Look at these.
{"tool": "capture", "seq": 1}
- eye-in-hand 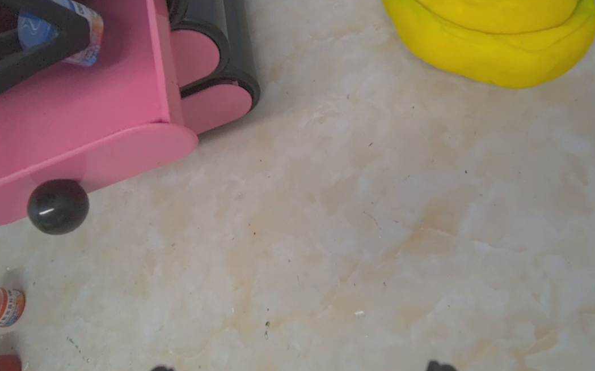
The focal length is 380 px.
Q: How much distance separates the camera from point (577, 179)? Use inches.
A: Approximately 9.9 inches.
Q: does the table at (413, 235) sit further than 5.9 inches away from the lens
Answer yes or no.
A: Yes.
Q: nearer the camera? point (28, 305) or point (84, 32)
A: Point (84, 32).
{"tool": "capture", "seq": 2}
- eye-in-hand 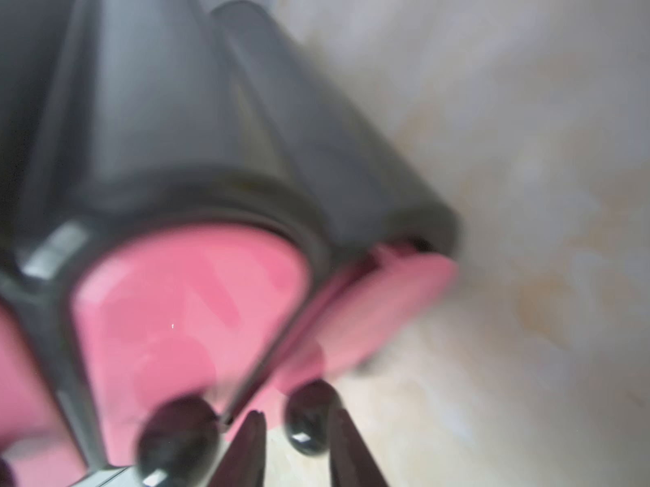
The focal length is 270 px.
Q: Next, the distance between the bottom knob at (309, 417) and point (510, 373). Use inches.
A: Approximately 2.9 inches.
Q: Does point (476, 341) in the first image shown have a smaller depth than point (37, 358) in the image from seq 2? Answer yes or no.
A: No.
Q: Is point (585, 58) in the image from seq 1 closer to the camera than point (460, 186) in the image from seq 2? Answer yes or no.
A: No.
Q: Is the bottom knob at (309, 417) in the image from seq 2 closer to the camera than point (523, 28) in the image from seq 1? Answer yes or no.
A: Yes.
